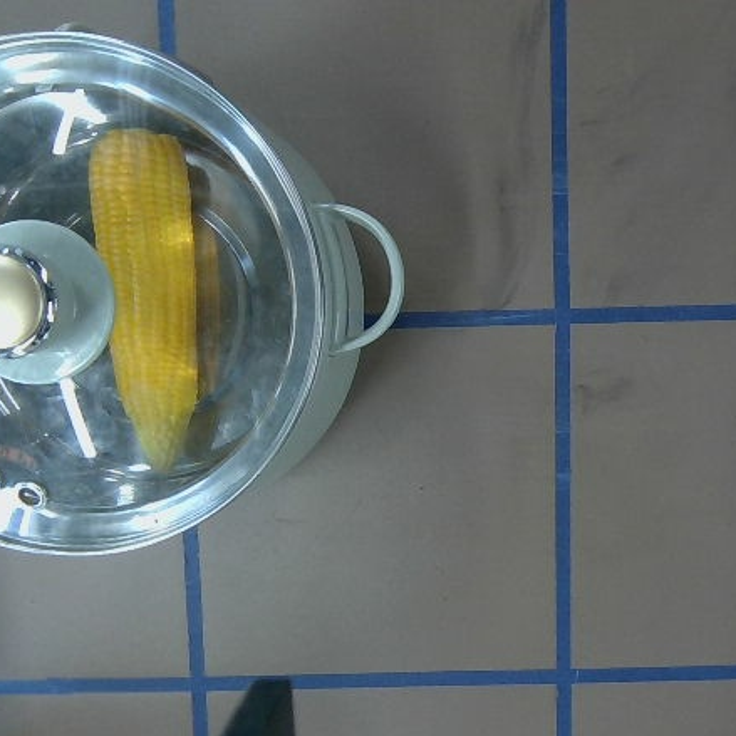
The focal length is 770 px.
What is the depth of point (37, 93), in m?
0.364
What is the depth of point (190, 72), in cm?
34.5
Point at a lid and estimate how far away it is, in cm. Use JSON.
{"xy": [124, 314], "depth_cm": 36.7}
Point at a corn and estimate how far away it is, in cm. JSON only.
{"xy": [139, 191], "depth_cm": 37.2}
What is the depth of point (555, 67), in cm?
47.6
